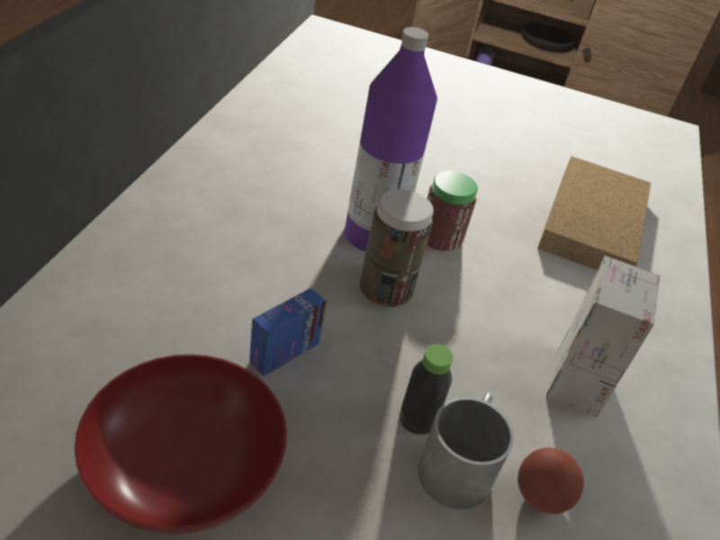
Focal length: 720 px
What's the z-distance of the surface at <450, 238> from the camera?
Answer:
102.7 centimeters
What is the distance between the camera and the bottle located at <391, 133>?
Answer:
89.1 centimeters
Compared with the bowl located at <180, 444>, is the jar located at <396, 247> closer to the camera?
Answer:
no
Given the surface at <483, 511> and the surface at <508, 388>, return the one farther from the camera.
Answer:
the surface at <508, 388>
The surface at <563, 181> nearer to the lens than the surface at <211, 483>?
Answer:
no
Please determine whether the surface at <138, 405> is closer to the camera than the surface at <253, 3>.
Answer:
yes
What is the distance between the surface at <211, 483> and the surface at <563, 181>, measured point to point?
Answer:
75.0 centimeters
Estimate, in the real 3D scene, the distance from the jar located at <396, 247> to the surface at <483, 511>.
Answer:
31.7 centimeters
